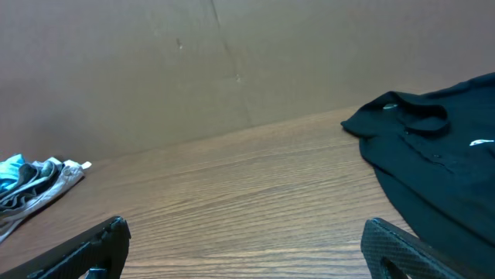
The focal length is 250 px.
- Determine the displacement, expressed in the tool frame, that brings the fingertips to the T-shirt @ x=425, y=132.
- right: 10.7 inches, down: 3.1 inches, forward: 10.9 inches
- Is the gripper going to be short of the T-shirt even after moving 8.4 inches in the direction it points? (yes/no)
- yes
